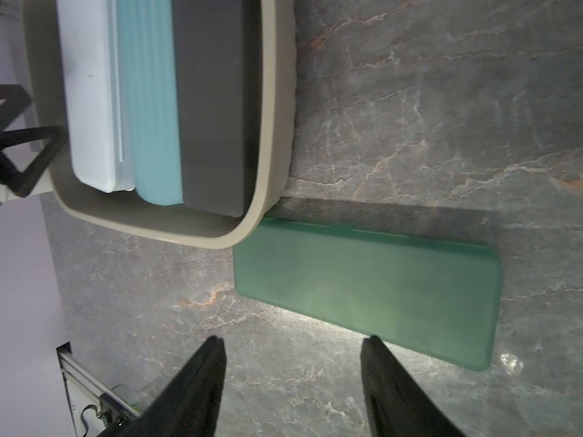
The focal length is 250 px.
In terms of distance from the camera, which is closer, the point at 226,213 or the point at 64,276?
the point at 226,213

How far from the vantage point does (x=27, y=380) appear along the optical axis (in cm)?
57.4

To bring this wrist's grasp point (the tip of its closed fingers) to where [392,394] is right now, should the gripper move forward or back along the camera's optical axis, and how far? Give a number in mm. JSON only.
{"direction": "back", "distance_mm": 29}

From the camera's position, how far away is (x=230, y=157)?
16.4 centimetres

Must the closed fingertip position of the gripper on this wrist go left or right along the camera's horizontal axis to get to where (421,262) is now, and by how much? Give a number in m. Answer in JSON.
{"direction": "right", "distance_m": 0.078}

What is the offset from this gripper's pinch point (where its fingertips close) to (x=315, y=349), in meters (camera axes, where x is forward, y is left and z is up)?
(0.135, -0.023, -0.064)

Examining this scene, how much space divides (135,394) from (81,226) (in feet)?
0.957

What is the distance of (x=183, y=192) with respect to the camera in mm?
196

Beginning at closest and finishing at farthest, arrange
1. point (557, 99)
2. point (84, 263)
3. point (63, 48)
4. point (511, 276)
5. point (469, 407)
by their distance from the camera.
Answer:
1. point (557, 99)
2. point (511, 276)
3. point (469, 407)
4. point (63, 48)
5. point (84, 263)

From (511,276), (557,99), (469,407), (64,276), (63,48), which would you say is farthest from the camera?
(64,276)

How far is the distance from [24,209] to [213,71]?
0.654 metres

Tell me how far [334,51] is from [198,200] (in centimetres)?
14.4

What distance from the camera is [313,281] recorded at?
0.617 ft

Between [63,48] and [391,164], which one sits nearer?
[391,164]

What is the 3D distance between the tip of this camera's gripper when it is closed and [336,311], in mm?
95

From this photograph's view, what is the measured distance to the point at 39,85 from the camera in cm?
27.8

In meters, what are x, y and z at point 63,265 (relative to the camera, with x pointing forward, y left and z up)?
(0.492, 0.461, -0.088)

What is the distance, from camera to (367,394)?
84 mm

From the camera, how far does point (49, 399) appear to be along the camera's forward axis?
2.013 feet

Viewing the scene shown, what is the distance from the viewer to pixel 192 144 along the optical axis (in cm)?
18.0

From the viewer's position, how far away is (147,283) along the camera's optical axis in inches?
13.84

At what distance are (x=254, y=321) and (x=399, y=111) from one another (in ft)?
0.739

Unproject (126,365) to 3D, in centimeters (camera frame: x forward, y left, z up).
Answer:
(43.2, 29.1, -24.1)

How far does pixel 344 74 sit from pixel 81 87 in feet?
0.797

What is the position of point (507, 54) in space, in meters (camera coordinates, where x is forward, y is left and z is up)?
(0.134, -0.119, 0.084)

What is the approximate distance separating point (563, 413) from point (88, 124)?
41.8 centimetres

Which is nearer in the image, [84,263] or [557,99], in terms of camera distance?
[557,99]
